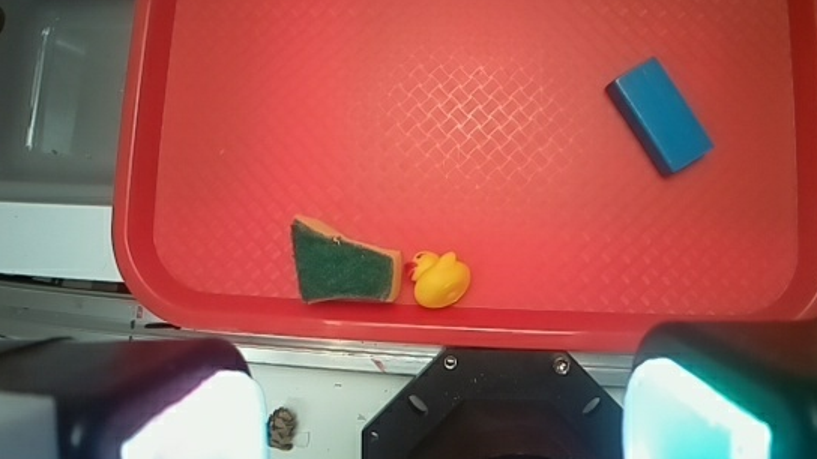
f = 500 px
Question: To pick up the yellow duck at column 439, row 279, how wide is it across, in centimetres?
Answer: 3.2 centimetres.

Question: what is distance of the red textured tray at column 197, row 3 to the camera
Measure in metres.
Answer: 0.305 metres.

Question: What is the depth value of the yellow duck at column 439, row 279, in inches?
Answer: 10.2 inches.

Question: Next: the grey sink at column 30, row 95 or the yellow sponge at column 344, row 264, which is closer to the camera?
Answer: The yellow sponge.

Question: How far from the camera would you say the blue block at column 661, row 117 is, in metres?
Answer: 0.272 metres.

